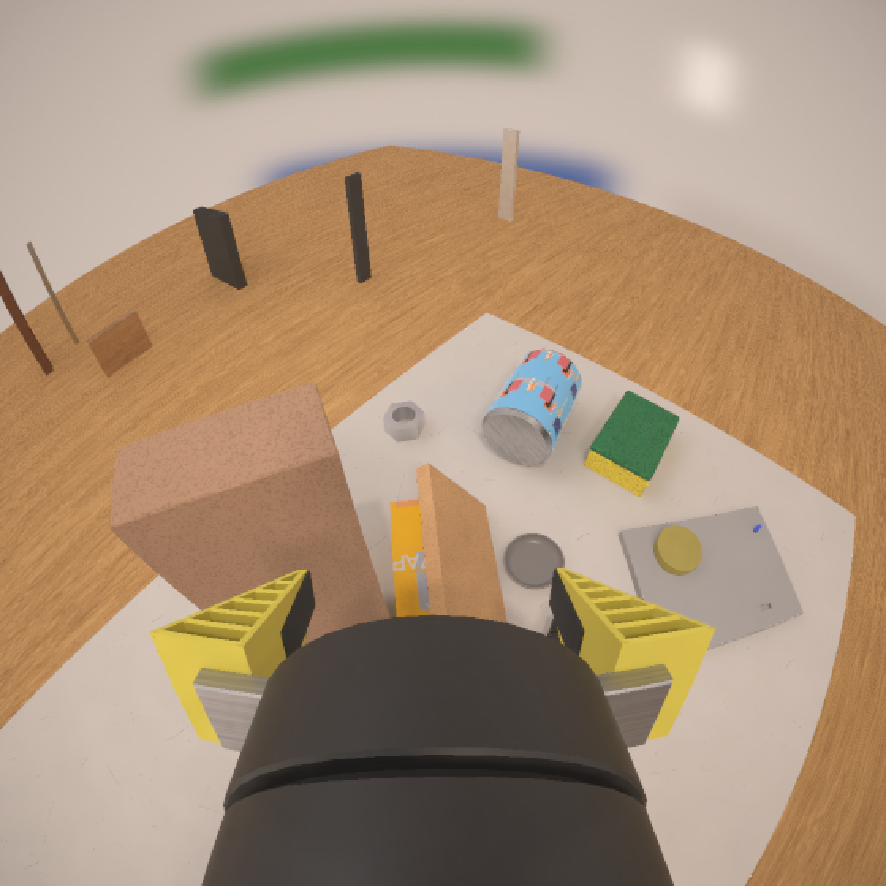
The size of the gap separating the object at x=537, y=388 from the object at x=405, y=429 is 2.6 inches.
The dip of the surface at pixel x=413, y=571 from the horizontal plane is 0 deg.
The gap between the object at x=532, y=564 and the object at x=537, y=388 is 2.9 inches.
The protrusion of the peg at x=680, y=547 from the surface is 0.4 inches.
